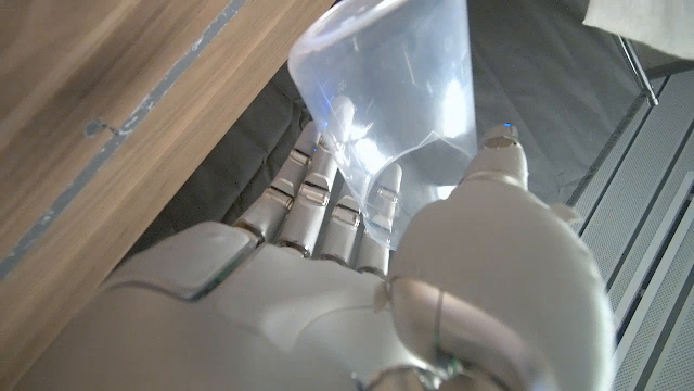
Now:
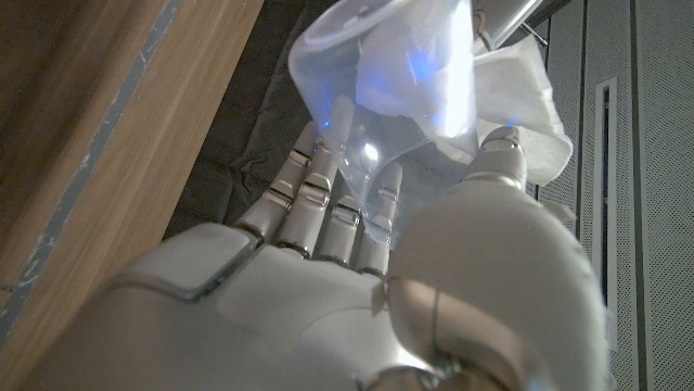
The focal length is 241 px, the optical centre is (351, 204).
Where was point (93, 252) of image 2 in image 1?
[171, 130]
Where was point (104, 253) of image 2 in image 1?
[177, 135]
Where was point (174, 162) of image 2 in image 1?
[252, 76]
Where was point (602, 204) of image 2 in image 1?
[638, 294]
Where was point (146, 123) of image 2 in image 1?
[249, 29]
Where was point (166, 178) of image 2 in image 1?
[241, 89]
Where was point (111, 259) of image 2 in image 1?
[179, 142]
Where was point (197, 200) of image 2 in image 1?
[257, 121]
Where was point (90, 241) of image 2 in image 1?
[173, 119]
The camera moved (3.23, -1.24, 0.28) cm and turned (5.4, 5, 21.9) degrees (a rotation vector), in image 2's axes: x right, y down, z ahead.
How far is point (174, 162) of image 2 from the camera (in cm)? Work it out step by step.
In image 1: (252, 76)
Lens distortion: small, but non-square pixels can throw off triangulation
Depth ~ 35.1 cm
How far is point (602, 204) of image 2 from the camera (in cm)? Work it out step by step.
In image 1: (638, 294)
Lens distortion: small
Without the rotation = (638, 294) rotated by (-5.4, -5, -21.9) degrees = (611, 207)
Disparity in x = 611 - 602 = 9 px, too small to triangulate
Depth ~ 105.8 cm
